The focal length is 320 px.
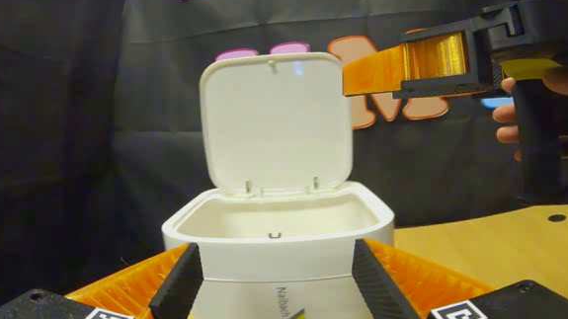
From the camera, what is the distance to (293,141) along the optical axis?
15.85 inches

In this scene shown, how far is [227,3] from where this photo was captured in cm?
87.0

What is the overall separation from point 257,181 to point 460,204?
693 mm

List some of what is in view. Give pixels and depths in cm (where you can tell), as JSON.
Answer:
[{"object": "yellow wooden table", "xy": [529, 239]}, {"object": "white bin", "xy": [283, 318], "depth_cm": 26.8}]

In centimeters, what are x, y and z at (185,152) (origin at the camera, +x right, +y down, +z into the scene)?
(-32.2, -1.7, 99.0)

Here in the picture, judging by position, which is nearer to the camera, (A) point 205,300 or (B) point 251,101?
(A) point 205,300

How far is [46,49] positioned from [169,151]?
0.542 metres

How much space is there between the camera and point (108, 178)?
97.4cm

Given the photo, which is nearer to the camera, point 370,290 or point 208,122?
point 370,290

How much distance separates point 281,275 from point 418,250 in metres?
0.542

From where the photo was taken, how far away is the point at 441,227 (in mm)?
783

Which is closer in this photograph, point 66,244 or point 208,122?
point 208,122

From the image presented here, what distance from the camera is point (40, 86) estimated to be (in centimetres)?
62.1

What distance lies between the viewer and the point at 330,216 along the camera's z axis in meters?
0.409

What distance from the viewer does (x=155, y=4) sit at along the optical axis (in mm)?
915

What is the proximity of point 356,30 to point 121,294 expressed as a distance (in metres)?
0.895

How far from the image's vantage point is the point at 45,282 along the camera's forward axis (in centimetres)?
63.7

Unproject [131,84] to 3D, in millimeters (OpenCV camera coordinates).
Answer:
(-544, -281, 988)
